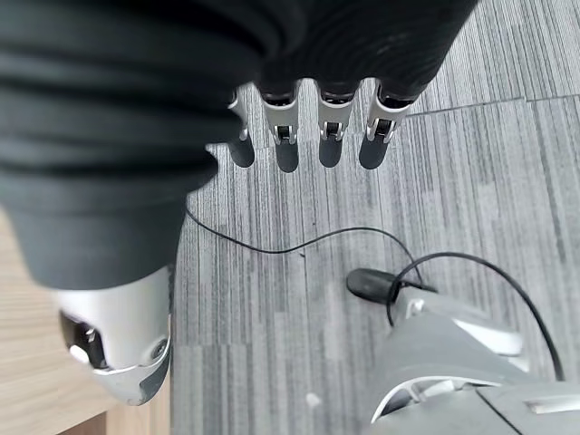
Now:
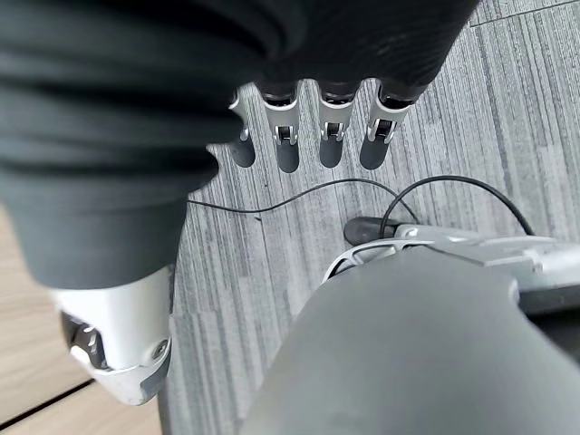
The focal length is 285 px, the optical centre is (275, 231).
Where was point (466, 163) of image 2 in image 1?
[517, 226]
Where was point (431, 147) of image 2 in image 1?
[483, 206]
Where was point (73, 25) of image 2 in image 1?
on the gripper
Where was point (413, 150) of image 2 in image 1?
[464, 208]
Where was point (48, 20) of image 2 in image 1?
on the gripper
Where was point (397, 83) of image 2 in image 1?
on the gripper
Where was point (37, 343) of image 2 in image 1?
hidden
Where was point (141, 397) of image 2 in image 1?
on the gripper
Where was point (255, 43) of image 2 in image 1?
on the gripper
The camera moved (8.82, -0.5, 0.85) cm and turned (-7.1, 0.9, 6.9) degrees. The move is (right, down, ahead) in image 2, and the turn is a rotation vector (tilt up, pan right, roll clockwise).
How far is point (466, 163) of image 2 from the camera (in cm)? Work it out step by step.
Match in image 1: (517, 226)
Lens distortion: small
Corrected for the turn = (517, 226) rotated by (7.1, -0.9, -6.9) degrees = (509, 162)
Disparity in x = 509 - 466 = 43 px
Pixels from centre = 509 - 275 = 234 px
Depth = (focal length * move right - pixels from centre * move ahead) / disparity = (285 * 8.82 - 234 * 0.85) / 43 = (2513.7 - 198.9) / 43 = 2314.8 / 43 = 53.8 cm
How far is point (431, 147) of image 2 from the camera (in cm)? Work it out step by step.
Match in image 1: (483, 206)
Lens distortion: small
Corrected for the turn = (483, 206) rotated by (7.1, -0.9, -6.9) degrees = (474, 145)
Disparity in x = 474 - 431 = 43 px
Pixels from centre = 474 - 275 = 199 px
Depth = (focal length * move right - pixels from centre * move ahead) / disparity = (285 * 8.82 - 199 * 0.85) / 43 = (2513.7 - 169.15) / 43 = 2344.55 / 43 = 54.5 cm
